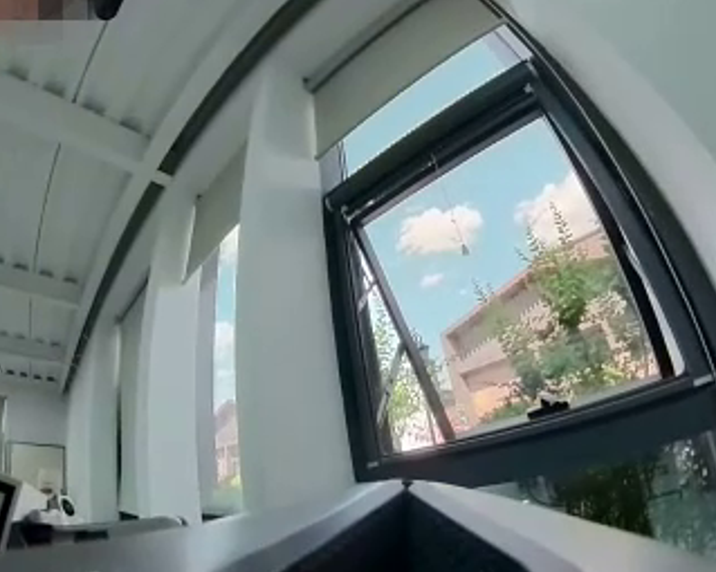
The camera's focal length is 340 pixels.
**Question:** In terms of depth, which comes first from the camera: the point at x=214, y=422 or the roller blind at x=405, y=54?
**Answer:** the roller blind at x=405, y=54

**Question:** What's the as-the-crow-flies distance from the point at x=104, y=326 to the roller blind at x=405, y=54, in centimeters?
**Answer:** 298.2 centimeters or so.

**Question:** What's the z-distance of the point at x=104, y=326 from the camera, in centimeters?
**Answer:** Its depth is about 260.1 centimeters.

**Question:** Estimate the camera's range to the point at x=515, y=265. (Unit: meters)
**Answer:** That's 0.806 meters.

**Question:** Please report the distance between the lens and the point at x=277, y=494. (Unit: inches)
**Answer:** The point at x=277, y=494 sits about 21.0 inches away.

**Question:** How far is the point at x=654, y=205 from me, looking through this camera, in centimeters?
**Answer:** 42.0 centimeters or so.

